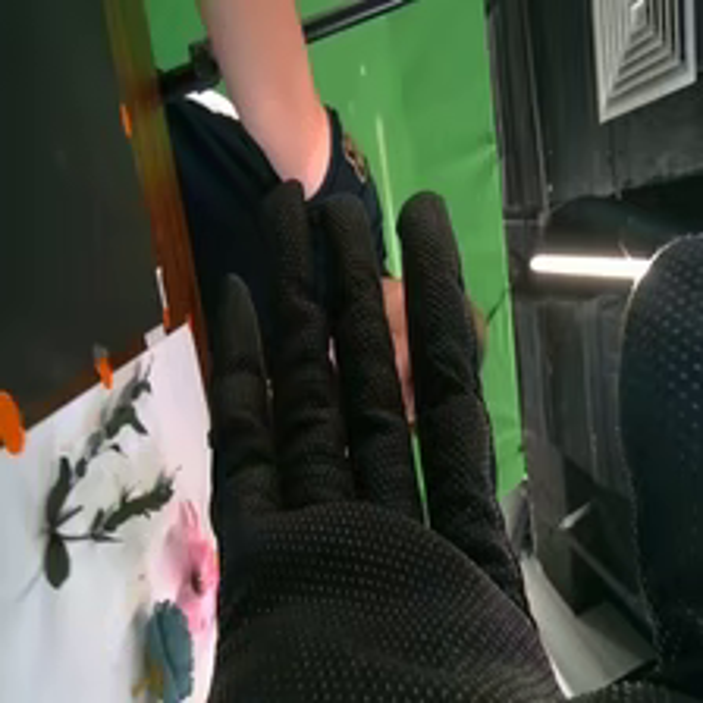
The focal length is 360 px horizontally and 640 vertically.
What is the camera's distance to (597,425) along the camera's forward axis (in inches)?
92.20

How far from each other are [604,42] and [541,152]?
669 mm

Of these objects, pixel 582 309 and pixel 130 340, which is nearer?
pixel 130 340

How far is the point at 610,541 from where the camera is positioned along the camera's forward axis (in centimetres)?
257.1

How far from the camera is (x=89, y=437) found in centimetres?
22.1

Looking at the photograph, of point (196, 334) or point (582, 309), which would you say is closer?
point (196, 334)

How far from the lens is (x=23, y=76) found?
0.702 ft

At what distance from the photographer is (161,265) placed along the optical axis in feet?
1.23

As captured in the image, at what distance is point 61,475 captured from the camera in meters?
0.19

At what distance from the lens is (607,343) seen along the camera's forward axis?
2167mm

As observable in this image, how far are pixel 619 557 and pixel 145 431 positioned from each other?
3147mm

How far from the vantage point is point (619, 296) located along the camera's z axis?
203.8cm

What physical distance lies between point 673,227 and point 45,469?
7.888ft

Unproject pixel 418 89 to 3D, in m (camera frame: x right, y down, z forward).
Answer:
(0.253, -0.577, 1.396)

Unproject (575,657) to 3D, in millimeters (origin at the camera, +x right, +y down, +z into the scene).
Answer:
(1889, 1482, 3004)

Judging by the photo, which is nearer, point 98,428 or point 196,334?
point 98,428

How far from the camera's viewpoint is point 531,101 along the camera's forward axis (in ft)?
8.03

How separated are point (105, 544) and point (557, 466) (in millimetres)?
3133

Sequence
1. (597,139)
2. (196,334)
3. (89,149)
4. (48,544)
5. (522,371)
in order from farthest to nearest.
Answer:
1. (522,371)
2. (597,139)
3. (196,334)
4. (89,149)
5. (48,544)

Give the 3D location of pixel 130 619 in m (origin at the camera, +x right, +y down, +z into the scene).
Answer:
(-0.148, 0.101, 0.233)

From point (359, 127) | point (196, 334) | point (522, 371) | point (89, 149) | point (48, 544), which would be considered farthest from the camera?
point (522, 371)

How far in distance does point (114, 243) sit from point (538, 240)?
280.8cm

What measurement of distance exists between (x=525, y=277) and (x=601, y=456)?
0.88 metres
